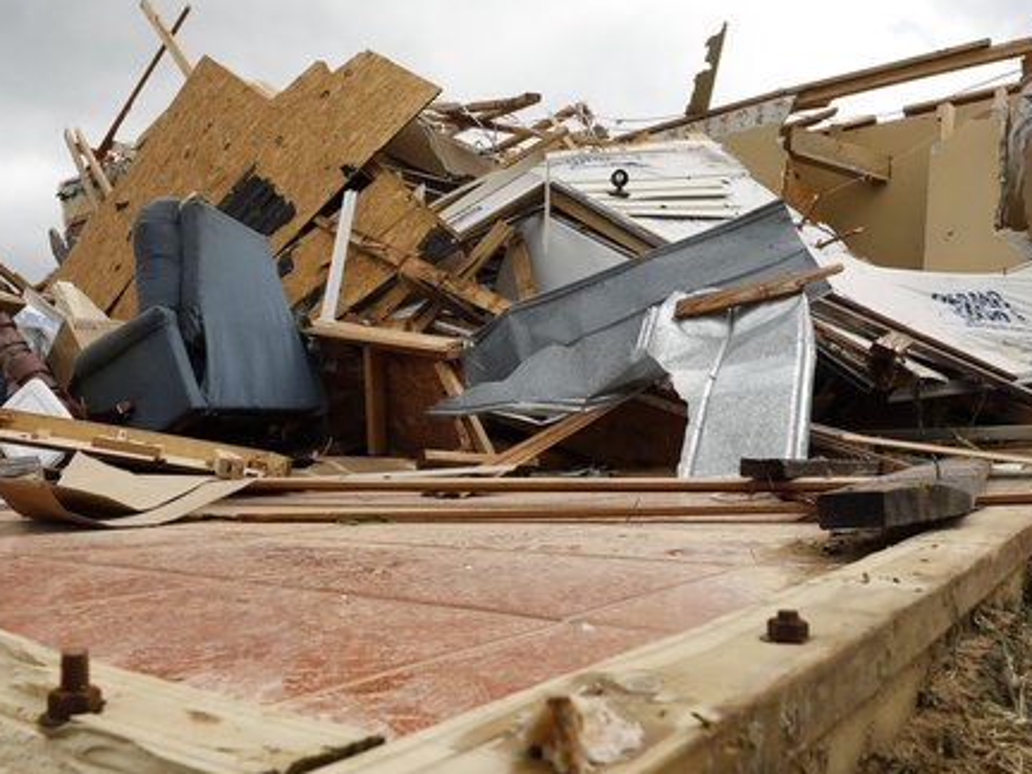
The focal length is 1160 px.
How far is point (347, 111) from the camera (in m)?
4.840
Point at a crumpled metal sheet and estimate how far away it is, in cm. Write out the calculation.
Pixel: (615, 321)
Edge pixels: (438, 412), (796, 225)
Size in the image = √((796 − 438)² + (412 − 225)²) = 404 px
Actual size ≈ 136.4 cm
Distance from the camera = focal length × actual size / size in the image = 1160 × 136.4 / 404 = 391.6 cm
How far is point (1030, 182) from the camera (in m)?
5.530
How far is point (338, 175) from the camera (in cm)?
477.3
